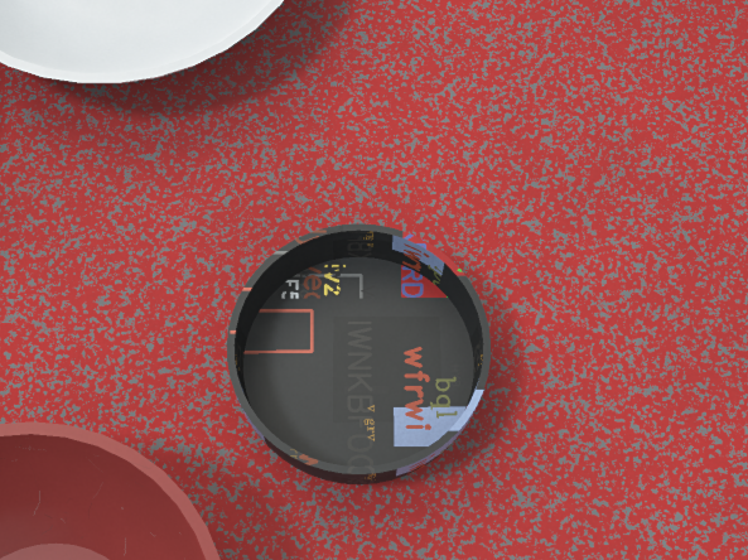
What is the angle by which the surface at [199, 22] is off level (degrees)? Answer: around 22°
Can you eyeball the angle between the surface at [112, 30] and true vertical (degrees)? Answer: around 90°
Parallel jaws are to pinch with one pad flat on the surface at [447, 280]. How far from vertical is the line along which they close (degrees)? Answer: around 87°
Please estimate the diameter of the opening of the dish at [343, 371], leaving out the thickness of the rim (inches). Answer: around 2.5 inches
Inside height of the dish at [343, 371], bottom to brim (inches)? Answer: around 0.6 inches
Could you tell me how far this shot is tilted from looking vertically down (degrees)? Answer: around 22°
